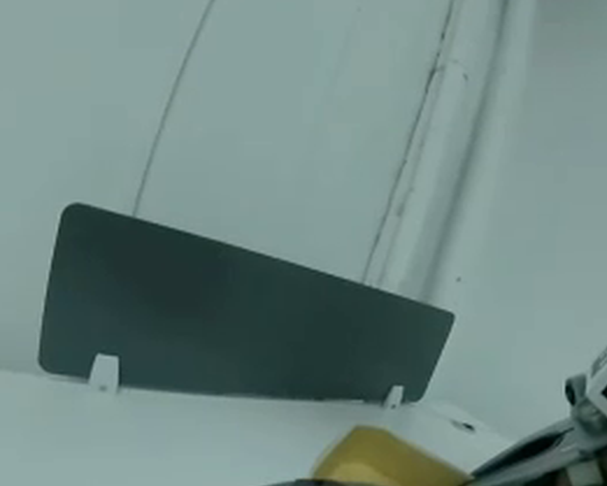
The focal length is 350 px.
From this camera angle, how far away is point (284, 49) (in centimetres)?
64.8

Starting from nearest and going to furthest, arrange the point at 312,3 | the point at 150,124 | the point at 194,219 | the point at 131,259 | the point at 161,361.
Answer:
the point at 131,259
the point at 161,361
the point at 150,124
the point at 194,219
the point at 312,3

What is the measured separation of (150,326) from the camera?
46.8 centimetres

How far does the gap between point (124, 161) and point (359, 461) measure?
53.7cm

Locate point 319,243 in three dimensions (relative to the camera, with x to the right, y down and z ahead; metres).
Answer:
(0.034, -0.001, 0.736)

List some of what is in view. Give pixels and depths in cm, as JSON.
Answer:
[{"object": "container", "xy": [387, 461], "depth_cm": 24.6}]

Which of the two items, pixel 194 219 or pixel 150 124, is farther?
pixel 194 219

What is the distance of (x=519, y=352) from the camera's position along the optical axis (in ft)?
2.563

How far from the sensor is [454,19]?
2.679 ft

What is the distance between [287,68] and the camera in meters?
0.656

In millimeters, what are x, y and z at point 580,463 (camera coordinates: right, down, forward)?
(182, 137, 162)

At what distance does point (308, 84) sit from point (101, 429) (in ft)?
2.215

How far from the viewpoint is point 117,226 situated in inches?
17.00

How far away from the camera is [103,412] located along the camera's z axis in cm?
39.1

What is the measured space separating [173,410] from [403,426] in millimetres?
464

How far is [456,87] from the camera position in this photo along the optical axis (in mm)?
763

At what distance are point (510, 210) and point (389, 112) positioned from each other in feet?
1.438

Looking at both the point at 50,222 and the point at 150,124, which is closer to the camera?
the point at 50,222
